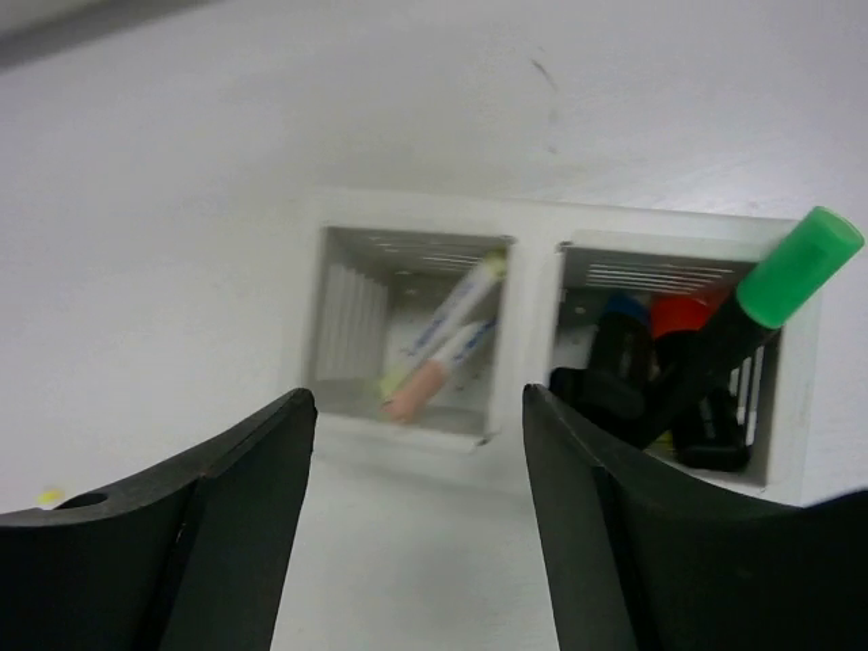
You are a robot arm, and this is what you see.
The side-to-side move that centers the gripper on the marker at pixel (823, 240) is 11 cm to the right.
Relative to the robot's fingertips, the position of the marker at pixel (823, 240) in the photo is higher.
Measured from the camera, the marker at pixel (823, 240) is 14 cm away.
